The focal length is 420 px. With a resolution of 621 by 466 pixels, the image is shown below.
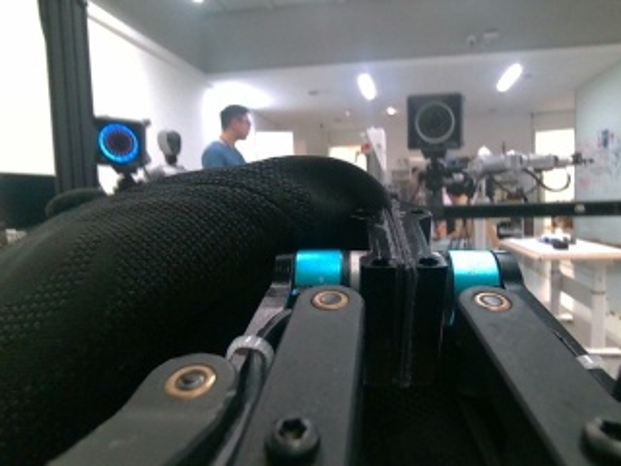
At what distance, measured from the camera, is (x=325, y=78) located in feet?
17.712

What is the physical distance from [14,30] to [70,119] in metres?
2.878

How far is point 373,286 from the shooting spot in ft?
0.288

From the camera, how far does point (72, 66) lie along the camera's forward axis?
1198 mm

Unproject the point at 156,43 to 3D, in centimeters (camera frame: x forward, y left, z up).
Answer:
(458.5, 161.0, 199.3)

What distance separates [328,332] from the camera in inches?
2.67

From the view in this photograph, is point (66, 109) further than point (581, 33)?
No

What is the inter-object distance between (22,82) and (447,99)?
11.494ft

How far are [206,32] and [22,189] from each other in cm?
370.4

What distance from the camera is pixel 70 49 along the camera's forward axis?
3.925 ft

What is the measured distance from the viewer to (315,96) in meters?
5.541

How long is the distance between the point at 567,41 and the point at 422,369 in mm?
5709

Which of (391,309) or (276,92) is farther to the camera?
(276,92)

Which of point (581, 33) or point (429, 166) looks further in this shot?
point (581, 33)

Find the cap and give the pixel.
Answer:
[134, 282]

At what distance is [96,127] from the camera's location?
120.1cm

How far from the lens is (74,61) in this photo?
3.936 feet

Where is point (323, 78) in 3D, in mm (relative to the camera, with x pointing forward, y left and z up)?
(5400, -174, 1976)
